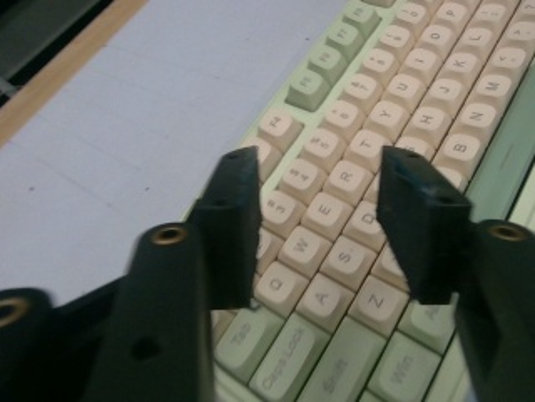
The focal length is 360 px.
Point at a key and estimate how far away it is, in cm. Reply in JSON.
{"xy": [280, 377], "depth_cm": 13.0}
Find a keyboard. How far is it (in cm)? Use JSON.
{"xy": [457, 79], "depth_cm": 17.7}
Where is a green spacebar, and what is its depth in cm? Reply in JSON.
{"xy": [499, 178], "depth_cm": 14.6}
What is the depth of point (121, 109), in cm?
28.6
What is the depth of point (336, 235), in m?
0.156
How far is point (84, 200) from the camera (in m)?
0.248
